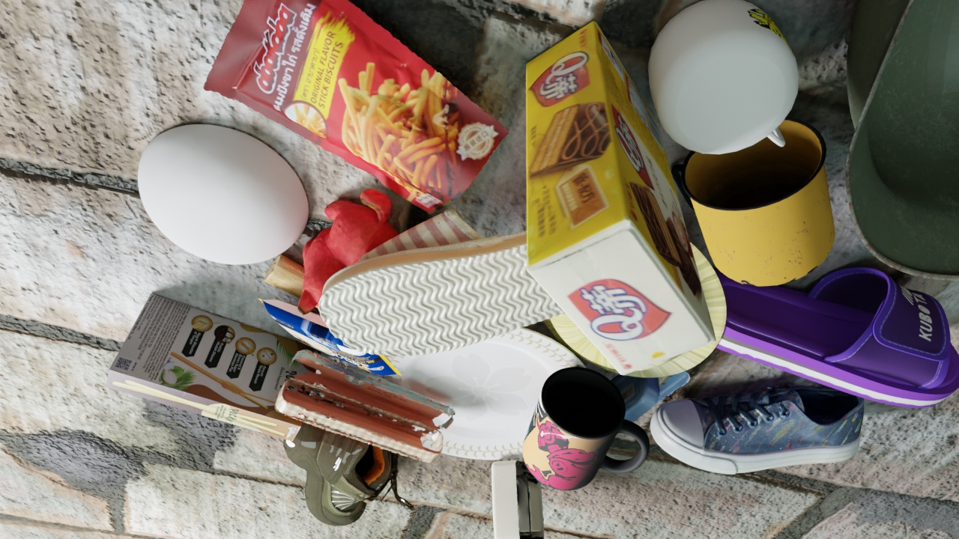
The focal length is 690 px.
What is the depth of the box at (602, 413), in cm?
78.3
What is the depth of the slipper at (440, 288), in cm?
56.9
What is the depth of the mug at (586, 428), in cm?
68.5
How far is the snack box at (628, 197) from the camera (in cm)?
44.9
